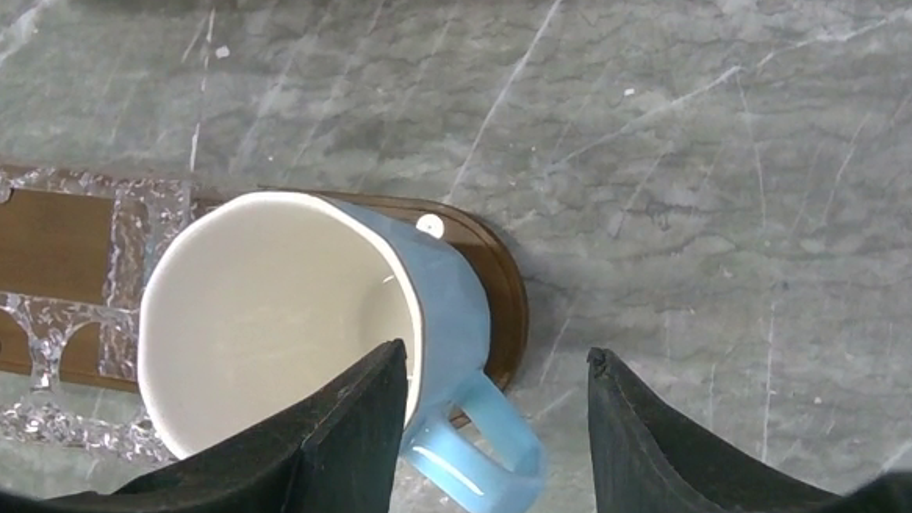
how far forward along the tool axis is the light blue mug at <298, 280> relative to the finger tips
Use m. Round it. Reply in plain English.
The gripper's remaining advance to be level with the light blue mug at <298, 280> is 0.06 m.
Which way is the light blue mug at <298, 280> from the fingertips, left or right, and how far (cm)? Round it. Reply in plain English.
Relative to the jaws, the side-to-side position of the light blue mug at <298, 280> is 7 cm to the left.
